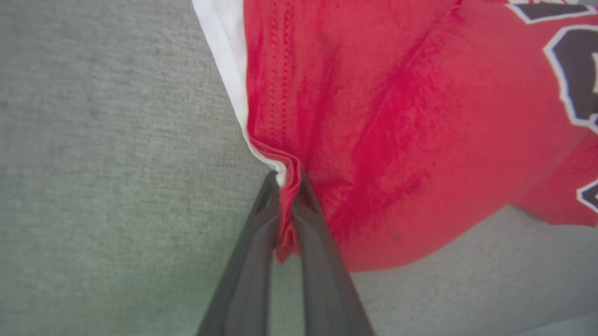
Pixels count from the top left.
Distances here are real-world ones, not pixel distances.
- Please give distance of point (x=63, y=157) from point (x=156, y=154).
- 0.03 m
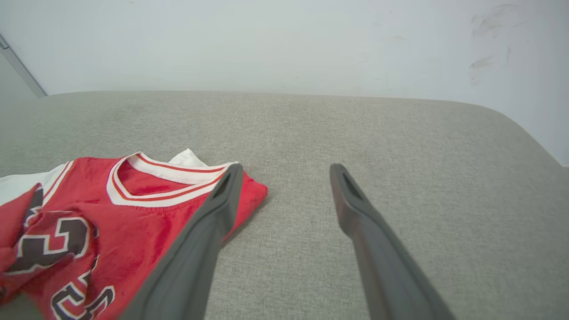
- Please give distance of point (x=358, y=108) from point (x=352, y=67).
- 0.22 m
